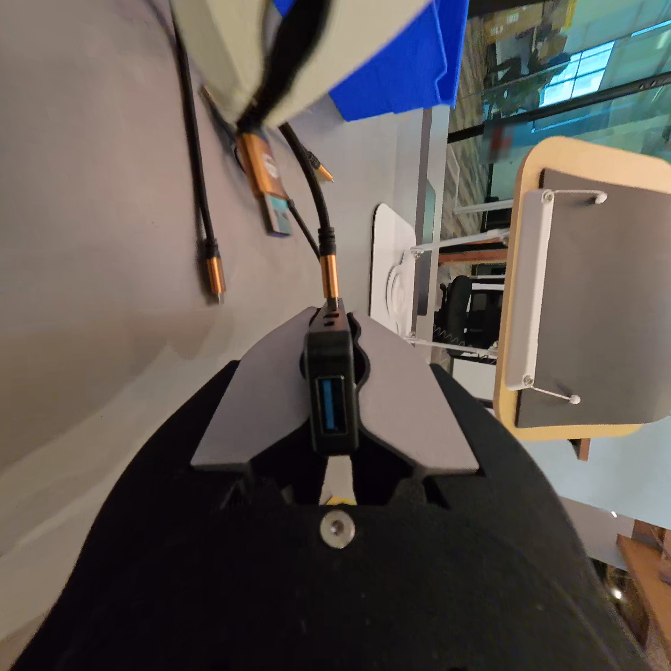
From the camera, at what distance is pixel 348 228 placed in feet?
1.012

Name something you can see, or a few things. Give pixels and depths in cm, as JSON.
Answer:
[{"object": "black hub", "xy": [332, 392], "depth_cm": 5.9}, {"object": "grey table", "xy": [91, 254], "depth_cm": 12.5}]

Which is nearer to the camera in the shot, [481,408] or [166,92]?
[481,408]

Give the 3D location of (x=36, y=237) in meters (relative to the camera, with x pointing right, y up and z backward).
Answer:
(-0.117, 0.039, -0.111)

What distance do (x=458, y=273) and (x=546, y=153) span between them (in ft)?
13.494

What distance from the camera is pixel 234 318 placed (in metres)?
0.191

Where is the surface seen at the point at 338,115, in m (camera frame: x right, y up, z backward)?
(0.003, 0.215, -0.274)

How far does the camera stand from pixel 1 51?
0.327 feet

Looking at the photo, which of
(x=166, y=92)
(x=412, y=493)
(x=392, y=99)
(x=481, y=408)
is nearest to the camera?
(x=412, y=493)

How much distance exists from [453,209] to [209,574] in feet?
14.648

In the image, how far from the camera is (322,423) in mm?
62

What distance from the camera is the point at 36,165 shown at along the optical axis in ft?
0.357

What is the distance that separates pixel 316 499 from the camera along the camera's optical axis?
22.6 centimetres

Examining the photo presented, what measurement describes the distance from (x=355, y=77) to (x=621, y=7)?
273.47 inches

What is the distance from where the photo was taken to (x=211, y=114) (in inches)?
6.56

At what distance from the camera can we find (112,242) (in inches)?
5.16

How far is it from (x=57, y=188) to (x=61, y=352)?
0.067 metres

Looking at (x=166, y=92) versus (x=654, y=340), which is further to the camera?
(x=654, y=340)
